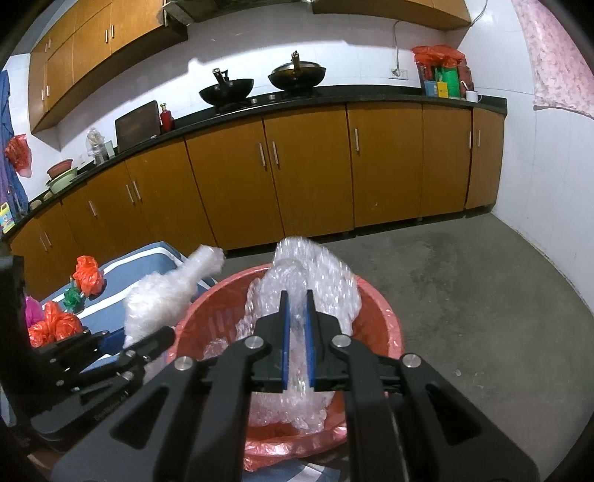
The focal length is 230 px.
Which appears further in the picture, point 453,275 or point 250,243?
point 250,243

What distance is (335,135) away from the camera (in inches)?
36.72

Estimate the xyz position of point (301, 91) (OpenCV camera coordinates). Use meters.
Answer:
(0.030, -0.807, 1.034)

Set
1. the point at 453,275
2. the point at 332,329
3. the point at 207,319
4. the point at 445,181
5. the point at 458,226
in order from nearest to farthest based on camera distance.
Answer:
the point at 332,329
the point at 207,319
the point at 453,275
the point at 445,181
the point at 458,226

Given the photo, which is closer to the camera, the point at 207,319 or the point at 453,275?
the point at 207,319

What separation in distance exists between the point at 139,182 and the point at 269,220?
2.432 ft

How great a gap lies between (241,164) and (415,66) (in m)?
1.486

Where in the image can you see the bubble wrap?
(318, 288)

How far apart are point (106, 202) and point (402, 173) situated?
5.474ft

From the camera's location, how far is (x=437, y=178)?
1051mm

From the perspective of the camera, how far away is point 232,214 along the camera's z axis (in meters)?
1.109

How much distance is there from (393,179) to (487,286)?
0.708 metres

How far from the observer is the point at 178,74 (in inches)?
43.35

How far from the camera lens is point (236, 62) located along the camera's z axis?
3.664 feet

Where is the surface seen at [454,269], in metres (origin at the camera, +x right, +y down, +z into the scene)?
(0.747, 0.131, 0.881)

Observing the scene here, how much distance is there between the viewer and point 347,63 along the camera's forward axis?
1157mm

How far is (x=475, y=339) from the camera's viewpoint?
57.6 centimetres

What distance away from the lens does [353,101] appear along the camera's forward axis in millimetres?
850
